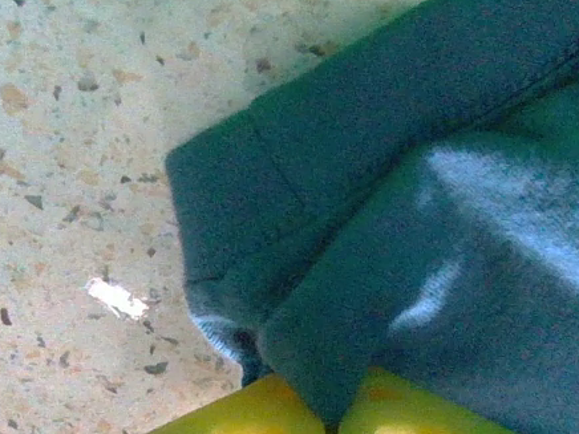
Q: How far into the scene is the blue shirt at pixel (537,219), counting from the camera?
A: 7.9 cm
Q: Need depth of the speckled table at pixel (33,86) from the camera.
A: 8.5 cm
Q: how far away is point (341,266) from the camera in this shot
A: 8.2 cm
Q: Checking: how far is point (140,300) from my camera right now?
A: 9.4 cm
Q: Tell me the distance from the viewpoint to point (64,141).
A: 8.7 cm
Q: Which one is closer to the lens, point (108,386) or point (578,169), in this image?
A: point (578,169)
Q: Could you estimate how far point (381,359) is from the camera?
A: 9.0 cm
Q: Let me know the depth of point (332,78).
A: 7.9 cm
